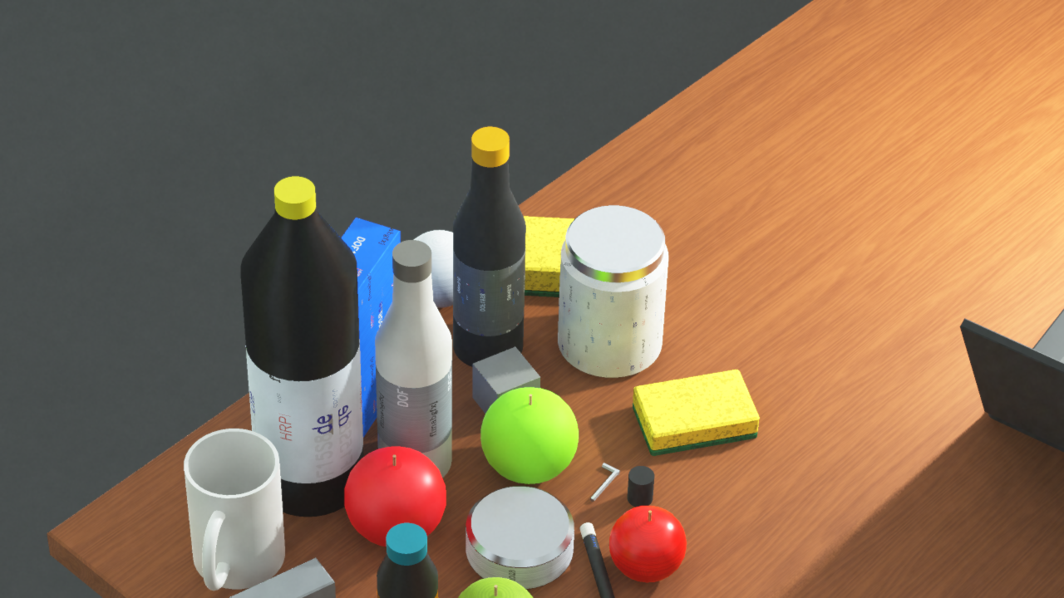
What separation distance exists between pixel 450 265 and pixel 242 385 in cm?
113.4

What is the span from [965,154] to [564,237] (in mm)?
407

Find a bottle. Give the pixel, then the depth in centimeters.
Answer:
[488, 256], 223.0 centimeters

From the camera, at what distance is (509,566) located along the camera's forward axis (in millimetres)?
2123

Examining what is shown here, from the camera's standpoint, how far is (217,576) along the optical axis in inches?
83.05

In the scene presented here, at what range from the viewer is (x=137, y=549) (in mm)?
2169

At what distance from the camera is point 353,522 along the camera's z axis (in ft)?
7.053

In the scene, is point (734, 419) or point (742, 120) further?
point (742, 120)

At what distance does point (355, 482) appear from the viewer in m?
2.142

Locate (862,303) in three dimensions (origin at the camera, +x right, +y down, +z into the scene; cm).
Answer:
(28.8, 0.4, 238.9)

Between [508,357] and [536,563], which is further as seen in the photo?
[508,357]

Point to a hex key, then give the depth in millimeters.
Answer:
[607, 482], 2226 millimeters

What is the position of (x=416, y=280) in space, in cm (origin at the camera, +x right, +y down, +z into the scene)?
(-8.7, -1.4, 208.4)

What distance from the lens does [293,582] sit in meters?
2.106

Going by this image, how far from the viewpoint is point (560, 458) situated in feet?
7.190

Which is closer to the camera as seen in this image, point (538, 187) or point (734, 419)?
point (734, 419)

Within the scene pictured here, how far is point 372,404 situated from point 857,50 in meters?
0.674

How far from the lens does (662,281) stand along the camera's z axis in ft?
7.434

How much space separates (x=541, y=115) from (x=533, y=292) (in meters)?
1.443
